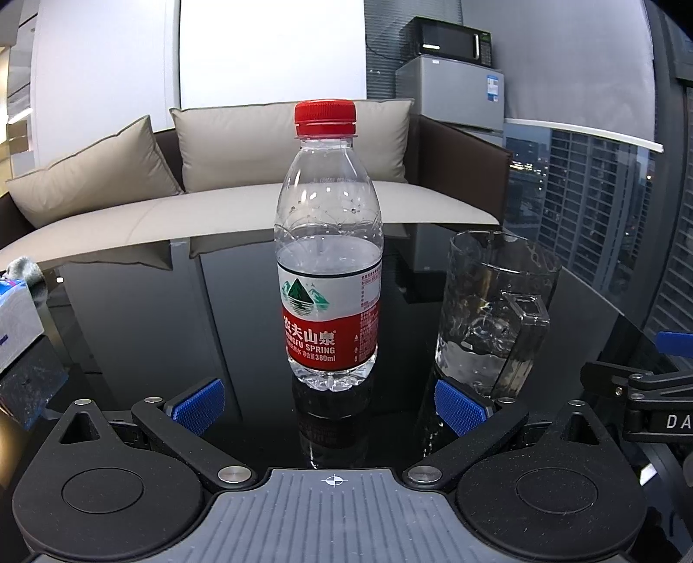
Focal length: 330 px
[request] If the items were listed from top to bottom as they appear in the image, would the bottle at pixel (328, 223) come after the red cap at pixel (318, 118)?
[reply] Yes
[request] Holding which one near the lens would still let the robot see more of the scene, the red cap at pixel (318, 118) or the bottle at pixel (328, 223)?
[reply] The red cap
